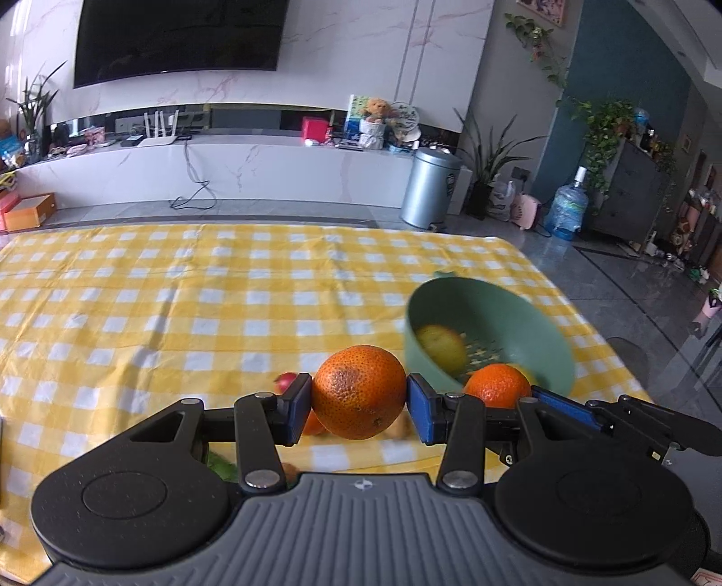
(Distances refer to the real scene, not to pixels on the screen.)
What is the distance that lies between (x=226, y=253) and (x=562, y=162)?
2680 mm

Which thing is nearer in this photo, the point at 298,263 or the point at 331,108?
the point at 298,263

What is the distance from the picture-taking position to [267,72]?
1456 mm

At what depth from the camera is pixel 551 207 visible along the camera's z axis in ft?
7.419

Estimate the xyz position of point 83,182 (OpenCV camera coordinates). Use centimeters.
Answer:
(-151.8, -64.8, 127.4)

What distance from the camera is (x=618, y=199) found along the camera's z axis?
217.7 centimetres

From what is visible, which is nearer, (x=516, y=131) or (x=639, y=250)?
(x=516, y=131)

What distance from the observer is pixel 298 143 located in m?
1.623

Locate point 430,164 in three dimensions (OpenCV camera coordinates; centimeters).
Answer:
(34.0, -67.7, 155.1)

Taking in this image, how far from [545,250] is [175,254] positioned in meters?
2.081

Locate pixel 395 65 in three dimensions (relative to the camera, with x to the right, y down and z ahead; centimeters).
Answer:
(19.4, -135.9, 158.4)

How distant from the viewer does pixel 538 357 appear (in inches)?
14.34

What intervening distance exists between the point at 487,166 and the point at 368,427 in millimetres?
2148

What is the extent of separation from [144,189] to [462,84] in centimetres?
195.3

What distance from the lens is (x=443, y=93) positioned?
1745 millimetres

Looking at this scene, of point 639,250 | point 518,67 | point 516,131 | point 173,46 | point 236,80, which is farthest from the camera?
point 639,250

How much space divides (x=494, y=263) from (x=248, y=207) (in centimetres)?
132.0

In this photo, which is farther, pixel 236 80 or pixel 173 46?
pixel 236 80

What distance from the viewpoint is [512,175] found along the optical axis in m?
2.226

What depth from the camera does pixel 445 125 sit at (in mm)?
1890

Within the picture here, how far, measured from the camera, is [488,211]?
82.70 inches

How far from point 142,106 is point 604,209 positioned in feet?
11.149

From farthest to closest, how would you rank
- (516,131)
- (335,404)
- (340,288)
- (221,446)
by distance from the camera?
(516,131) → (340,288) → (221,446) → (335,404)
